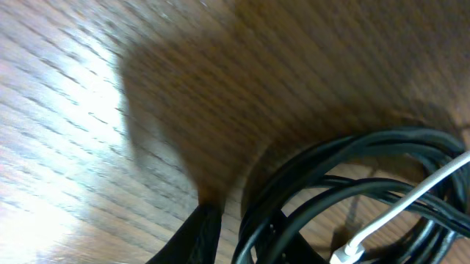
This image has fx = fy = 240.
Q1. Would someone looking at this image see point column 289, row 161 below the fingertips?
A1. Nope

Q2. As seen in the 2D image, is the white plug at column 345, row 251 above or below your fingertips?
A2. Below

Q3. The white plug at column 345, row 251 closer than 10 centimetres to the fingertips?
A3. Yep

